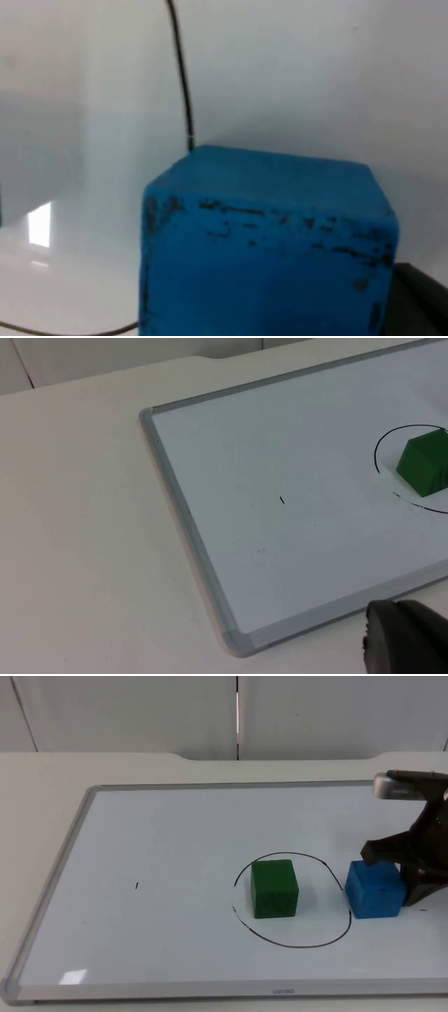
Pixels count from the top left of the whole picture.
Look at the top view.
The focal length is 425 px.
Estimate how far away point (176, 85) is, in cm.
13.3
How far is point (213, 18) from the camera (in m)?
0.126
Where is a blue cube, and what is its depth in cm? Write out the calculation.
Location: (266, 245)
Edges: (141, 239), (396, 247)
Apparent size = √((396 − 141)² + (247 − 239)²) = 255 px
Physical size ≈ 5.2 cm
Depth = focal length × physical size ÷ apparent size = 425 × 5.2 ÷ 255 = 8.7 cm
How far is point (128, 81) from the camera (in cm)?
13.6
